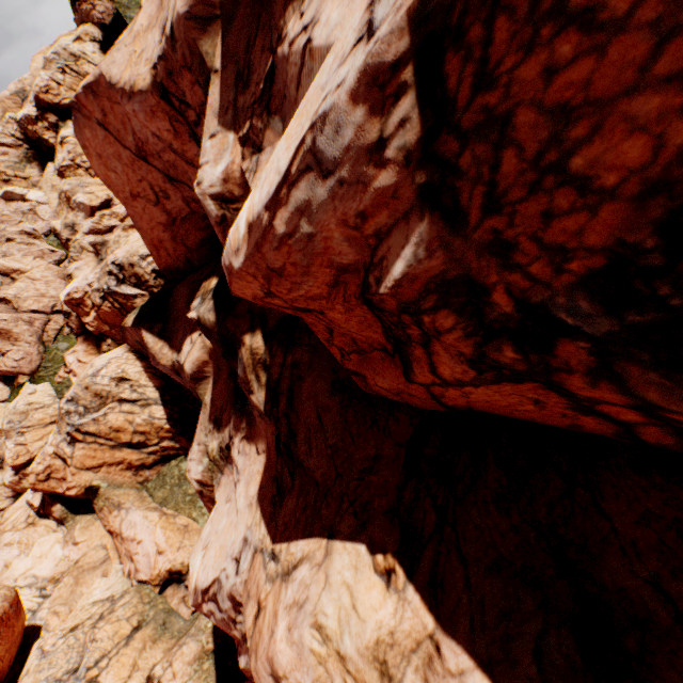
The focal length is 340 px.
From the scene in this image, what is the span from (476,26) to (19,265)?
4703 cm

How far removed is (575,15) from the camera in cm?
285

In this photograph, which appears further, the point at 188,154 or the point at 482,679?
the point at 188,154

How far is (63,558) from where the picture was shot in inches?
999

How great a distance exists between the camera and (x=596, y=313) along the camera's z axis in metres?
3.76

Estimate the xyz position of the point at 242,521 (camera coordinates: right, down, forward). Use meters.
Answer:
(-3.99, 7.27, 13.80)

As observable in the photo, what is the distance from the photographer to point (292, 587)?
9438mm

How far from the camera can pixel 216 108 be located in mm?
11906

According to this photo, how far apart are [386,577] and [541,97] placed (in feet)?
29.6

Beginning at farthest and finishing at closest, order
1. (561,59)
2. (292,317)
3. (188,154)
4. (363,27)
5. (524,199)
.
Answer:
(188,154) → (292,317) → (363,27) → (524,199) → (561,59)

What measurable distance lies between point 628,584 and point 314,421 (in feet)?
27.4

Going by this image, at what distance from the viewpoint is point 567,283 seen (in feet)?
12.6

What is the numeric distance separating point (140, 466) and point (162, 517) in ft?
14.9

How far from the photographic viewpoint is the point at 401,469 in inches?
349

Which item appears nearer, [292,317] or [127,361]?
[292,317]

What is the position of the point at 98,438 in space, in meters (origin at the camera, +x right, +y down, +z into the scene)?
(-18.58, 7.39, 26.14)

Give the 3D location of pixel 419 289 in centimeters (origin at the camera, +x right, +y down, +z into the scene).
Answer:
(120, -79, 524)

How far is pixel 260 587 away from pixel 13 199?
173ft

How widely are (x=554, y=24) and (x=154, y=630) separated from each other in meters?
29.9

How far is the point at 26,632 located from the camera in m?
21.4

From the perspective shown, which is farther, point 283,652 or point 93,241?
point 93,241

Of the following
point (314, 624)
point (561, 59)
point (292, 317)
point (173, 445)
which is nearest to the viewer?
point (561, 59)

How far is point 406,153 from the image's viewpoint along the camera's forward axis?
4758 millimetres
